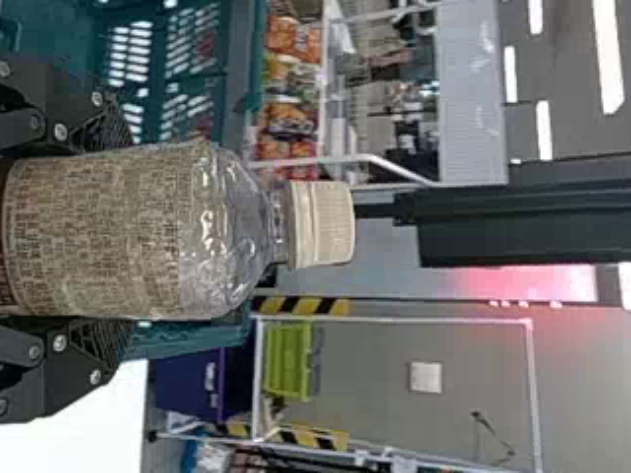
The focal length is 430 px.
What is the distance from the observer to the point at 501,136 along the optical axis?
54.75 inches

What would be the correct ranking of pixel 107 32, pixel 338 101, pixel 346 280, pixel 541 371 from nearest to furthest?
pixel 107 32, pixel 338 101, pixel 541 371, pixel 346 280

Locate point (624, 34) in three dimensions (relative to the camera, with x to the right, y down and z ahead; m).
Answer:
(2.411, -1.586, 3.484)

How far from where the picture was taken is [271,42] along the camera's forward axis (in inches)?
62.21

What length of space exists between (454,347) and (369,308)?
42.5cm

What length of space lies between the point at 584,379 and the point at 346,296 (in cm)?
106.3

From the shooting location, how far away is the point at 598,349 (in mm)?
1838

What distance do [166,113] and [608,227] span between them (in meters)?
1.30

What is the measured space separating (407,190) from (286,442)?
4.635ft

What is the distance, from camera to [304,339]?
1859mm

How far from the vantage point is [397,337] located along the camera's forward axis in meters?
2.06

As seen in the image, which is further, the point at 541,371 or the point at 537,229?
the point at 541,371

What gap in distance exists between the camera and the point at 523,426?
1.85m

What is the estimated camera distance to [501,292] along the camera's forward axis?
2.00 meters

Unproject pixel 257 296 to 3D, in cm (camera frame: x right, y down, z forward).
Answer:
(-32.0, 32.7, 232.1)

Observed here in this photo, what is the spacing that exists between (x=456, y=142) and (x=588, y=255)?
1.711 feet

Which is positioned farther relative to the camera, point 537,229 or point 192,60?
point 537,229

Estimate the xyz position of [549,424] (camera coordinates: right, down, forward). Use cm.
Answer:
(97.1, 78.6, 183.9)

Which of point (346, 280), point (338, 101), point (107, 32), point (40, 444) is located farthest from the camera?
point (346, 280)

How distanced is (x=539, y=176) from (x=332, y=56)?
76.7cm

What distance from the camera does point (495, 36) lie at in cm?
145.1

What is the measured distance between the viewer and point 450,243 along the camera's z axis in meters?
1.42

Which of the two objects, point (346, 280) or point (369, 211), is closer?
point (369, 211)
